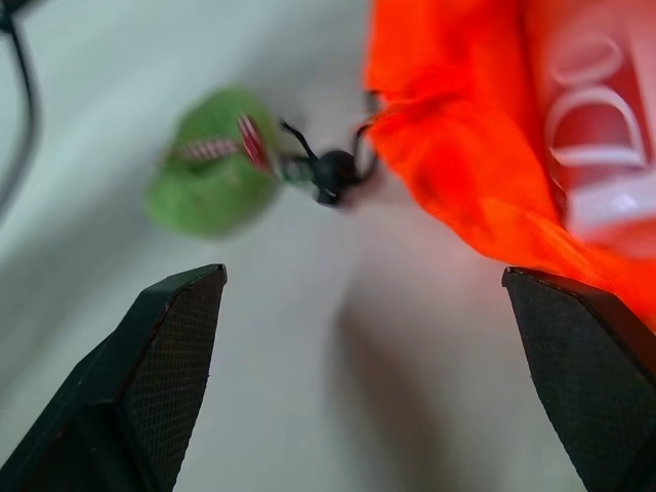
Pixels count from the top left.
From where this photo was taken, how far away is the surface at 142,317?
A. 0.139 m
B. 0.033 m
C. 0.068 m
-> C
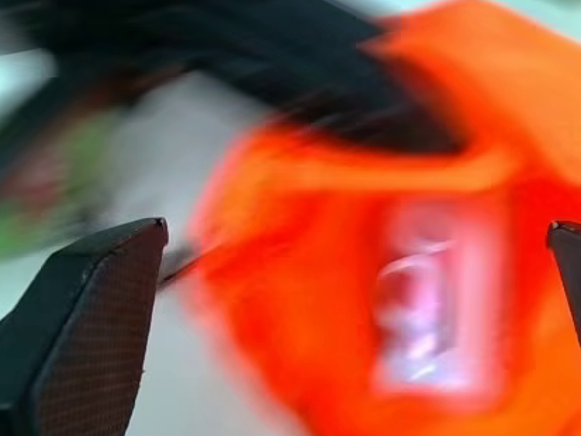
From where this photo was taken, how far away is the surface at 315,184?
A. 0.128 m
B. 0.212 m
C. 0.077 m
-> A
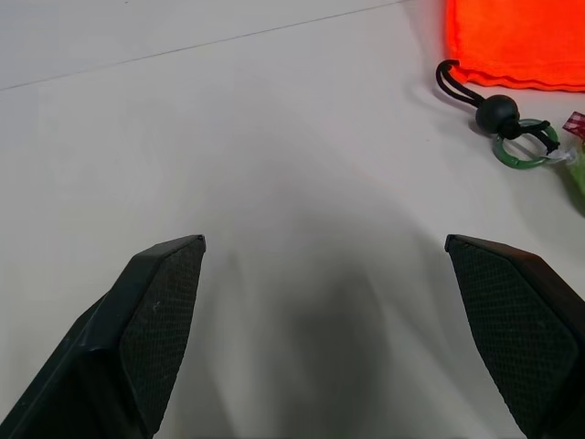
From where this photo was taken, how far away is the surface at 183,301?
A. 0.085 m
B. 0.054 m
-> A
